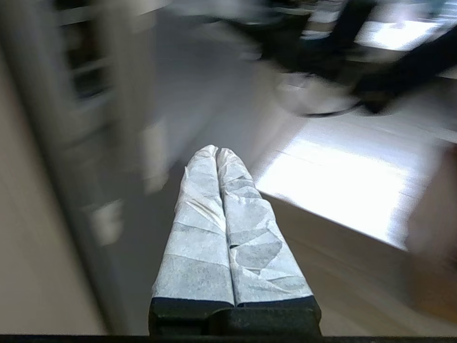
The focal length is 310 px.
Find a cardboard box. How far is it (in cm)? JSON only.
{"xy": [452, 291], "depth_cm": 97.8}
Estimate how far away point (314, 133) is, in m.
1.972
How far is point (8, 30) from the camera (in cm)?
34.5
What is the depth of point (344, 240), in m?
1.324
